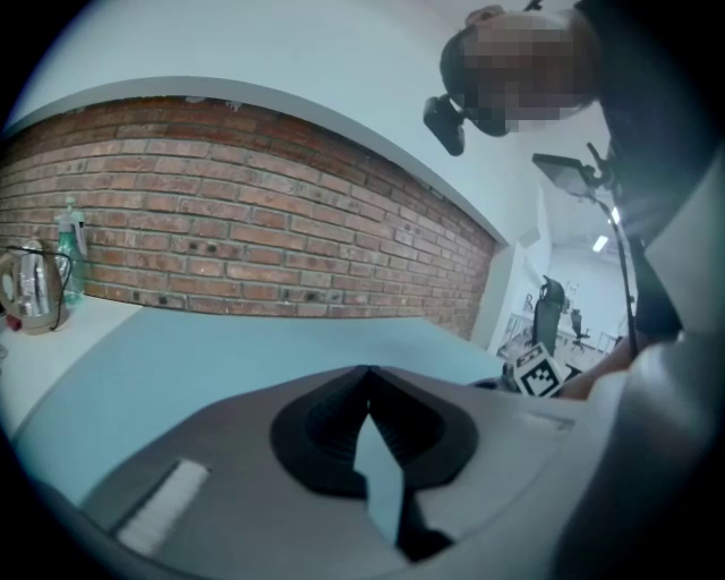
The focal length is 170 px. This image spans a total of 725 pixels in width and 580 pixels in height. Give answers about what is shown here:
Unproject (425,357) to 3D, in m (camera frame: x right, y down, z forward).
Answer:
(0.195, 0.227, 0.511)

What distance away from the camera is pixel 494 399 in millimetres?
57

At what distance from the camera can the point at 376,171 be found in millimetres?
602

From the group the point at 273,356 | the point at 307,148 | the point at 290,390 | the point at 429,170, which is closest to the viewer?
the point at 290,390

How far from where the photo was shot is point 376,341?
0.560 metres

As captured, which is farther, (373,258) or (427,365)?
(373,258)

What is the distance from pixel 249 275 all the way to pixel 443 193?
88.3cm

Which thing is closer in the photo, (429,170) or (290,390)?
(290,390)

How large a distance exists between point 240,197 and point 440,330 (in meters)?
0.953

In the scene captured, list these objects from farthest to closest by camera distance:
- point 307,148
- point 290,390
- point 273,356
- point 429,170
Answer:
point 429,170 > point 307,148 > point 273,356 > point 290,390

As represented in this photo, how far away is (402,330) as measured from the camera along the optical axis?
27.60 inches

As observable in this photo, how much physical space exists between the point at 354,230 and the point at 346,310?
1.041ft

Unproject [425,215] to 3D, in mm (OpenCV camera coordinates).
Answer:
(300, -349, 786)

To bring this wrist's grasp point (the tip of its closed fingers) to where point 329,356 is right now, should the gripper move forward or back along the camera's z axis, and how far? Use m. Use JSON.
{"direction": "forward", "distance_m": 0.316}

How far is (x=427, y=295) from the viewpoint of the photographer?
937 millimetres

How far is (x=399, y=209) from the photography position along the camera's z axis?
27.56 inches

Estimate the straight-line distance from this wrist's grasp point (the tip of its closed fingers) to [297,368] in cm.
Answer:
31.4

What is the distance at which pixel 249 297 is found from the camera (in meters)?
0.492

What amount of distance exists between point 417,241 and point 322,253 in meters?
0.469

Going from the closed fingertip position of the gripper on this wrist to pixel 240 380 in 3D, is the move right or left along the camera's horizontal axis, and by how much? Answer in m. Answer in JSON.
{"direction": "left", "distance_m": 0.245}

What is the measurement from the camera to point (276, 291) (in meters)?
0.534

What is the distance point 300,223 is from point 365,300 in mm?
395

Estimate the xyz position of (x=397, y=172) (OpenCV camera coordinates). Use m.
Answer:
(0.139, -0.486, 0.648)

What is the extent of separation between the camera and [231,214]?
408 millimetres

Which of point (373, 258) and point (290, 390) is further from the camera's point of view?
point (373, 258)

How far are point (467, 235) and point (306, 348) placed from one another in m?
1.144

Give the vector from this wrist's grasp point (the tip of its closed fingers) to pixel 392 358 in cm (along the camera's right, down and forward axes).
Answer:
(7.4, 15.7, 36.6)
